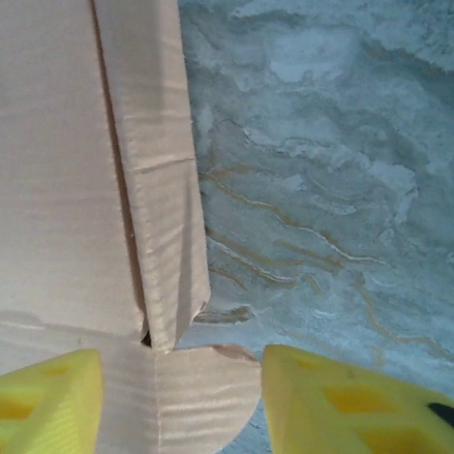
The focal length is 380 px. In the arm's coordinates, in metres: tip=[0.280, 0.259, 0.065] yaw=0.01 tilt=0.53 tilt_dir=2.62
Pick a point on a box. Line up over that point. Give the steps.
Box: pixel (13, 164)
Spot straight below the gripper: (242, 297)
Offset right in the image ~ -0.058 m
Offset up in the image ~ 0.050 m
Image right, in the arm's axes = (cos(yaw), sin(yaw)) = (cos(0.01), sin(0.01)) = (1.000, 0.010)
Image up, in the arm's axes = (-sin(yaw), cos(yaw)) = (-0.010, 1.000)
Move = offset right * image right + offset up * image up = -0.058 * (1.000, 0.010) + 0.050 * (-0.010, 1.000) = (-0.059, 0.049) m
Target = tip + move = (0.280, 0.259) + (-0.059, 0.049) = (0.221, 0.308) m
Length of the move = sqrt((-0.059)**2 + 0.049**2) = 0.077 m
Lined up before moving (within 0.02 m)? 0.077 >= 0.02, so no
